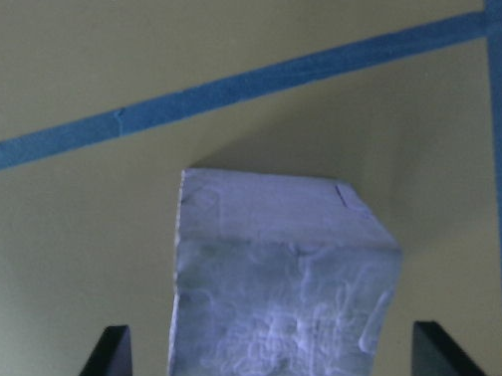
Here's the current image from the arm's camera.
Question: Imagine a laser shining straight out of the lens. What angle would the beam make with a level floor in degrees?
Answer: 68

